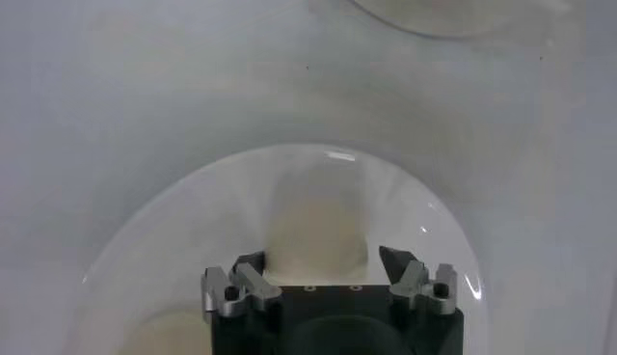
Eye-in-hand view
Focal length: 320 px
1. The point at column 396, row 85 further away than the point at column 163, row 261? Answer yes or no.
yes
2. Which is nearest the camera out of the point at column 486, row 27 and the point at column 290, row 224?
the point at column 290, row 224
